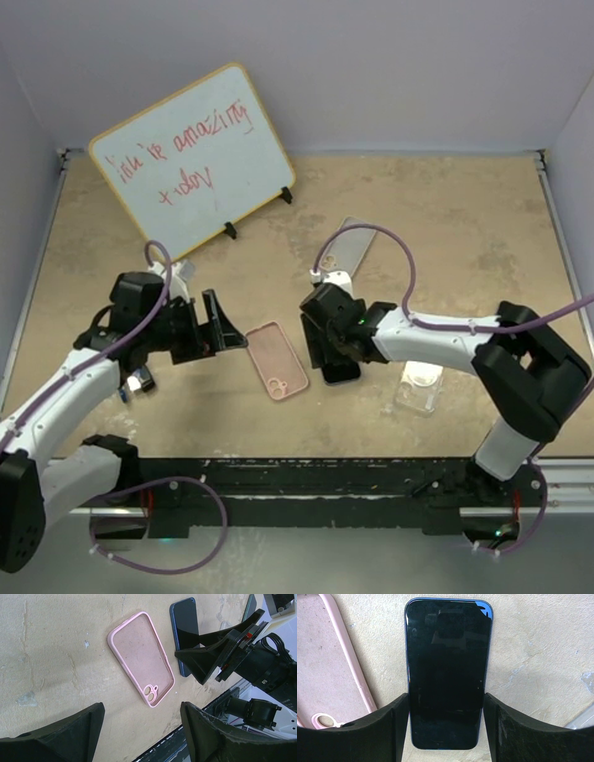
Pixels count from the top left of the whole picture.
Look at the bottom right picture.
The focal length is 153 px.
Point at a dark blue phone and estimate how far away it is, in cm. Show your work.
Pixel: (447, 671)
Edges: (407, 673), (486, 673)
Size in the image = 486 - 407 = 79 px
Physical size: about 7.2 cm
Distance = focal length * physical size / size in the image = 153 * 7.2 / 79 = 13.9 cm
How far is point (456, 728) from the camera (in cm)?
15.9
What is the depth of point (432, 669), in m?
0.14
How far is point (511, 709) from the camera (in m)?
0.10
